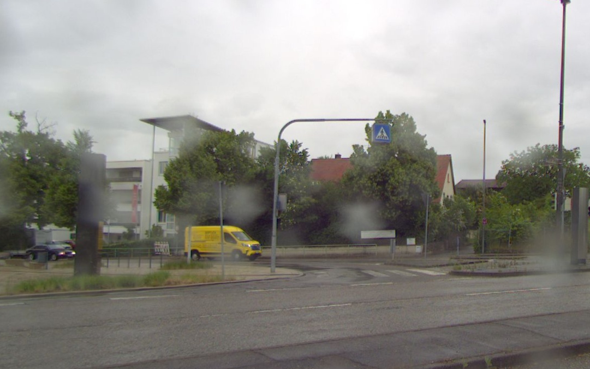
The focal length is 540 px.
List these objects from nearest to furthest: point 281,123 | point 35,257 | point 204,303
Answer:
point 204,303 → point 281,123 → point 35,257

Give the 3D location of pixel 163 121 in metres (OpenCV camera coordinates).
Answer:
(-17.27, -7.90, 73.85)

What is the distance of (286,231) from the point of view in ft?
159

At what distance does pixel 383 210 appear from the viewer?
42.5 m

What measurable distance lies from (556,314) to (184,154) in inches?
917

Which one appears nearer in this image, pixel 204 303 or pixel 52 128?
pixel 204 303

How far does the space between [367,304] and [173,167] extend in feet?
66.1

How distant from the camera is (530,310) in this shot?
7.79 m

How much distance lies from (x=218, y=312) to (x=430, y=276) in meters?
8.00

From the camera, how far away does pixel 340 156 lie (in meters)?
70.8

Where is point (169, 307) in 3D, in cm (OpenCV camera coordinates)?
(-220, 210, 964)

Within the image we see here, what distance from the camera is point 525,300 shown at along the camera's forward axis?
9.90 m

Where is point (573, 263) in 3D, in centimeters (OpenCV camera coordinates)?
(1009, 273, 1850)

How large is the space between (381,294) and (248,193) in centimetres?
3842

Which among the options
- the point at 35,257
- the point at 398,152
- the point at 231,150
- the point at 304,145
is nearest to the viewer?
the point at 35,257

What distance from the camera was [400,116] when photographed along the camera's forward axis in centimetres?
4372

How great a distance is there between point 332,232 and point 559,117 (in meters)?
28.5

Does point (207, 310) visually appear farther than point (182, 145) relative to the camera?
No

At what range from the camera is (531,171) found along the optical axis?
7735 centimetres

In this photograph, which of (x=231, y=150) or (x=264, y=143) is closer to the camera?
(x=231, y=150)

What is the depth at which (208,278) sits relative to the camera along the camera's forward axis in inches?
596

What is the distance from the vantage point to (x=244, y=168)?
162ft

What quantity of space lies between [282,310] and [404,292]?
3.37 m
